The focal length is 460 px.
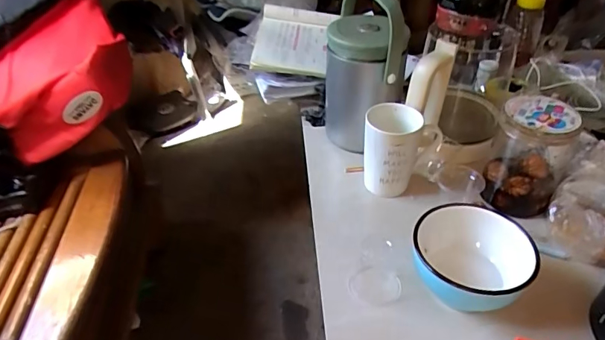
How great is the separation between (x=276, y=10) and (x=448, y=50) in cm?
53.3

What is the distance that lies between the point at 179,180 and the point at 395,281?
2.984 ft

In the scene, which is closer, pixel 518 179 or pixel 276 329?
pixel 518 179

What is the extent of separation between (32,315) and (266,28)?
74.6 cm

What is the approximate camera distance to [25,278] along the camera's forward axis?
77.4 centimetres

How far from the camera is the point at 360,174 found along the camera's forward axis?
2.447 ft

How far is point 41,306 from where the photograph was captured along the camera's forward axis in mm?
699

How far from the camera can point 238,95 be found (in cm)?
177.1

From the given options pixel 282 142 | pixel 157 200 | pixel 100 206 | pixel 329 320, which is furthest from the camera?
pixel 282 142

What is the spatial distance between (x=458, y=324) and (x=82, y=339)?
0.789 meters

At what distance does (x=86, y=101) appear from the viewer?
85.3 centimetres

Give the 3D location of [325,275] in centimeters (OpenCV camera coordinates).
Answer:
(3.1, 14.0, 60.6)

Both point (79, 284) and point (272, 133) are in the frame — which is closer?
point (79, 284)

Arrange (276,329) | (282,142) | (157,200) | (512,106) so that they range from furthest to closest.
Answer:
(282,142) > (157,200) > (276,329) > (512,106)

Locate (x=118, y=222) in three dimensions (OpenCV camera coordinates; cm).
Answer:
(-43.0, 12.3, 107.0)

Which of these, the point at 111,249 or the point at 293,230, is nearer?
the point at 111,249

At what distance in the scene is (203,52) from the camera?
1.686m

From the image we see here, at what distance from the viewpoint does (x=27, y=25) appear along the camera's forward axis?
86.9 cm

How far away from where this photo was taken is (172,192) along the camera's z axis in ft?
4.219

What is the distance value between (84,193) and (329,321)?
567 mm

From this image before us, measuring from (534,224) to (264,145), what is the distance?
3.347 feet

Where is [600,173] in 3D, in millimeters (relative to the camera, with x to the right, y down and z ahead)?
(427, 5, 654)

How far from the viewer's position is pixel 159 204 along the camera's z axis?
3.802ft
